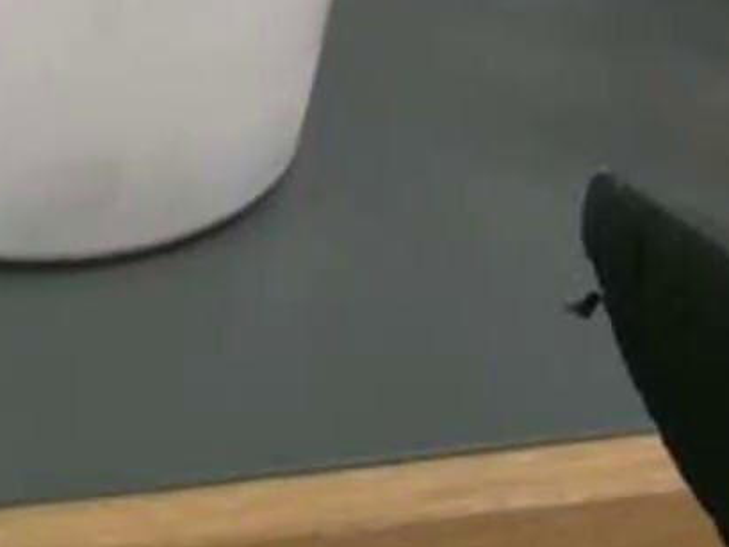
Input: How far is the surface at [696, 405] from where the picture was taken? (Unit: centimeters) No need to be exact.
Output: Roughly 11 cm from the viewpoint.
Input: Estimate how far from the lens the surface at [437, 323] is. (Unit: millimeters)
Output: Looks like 268 mm.
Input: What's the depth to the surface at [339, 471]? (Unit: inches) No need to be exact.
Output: Looks like 9 in.
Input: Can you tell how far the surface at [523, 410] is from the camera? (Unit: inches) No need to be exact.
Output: Roughly 10 in.
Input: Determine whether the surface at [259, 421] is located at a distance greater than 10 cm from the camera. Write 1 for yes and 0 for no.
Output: 1
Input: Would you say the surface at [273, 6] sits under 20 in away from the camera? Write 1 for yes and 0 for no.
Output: 1
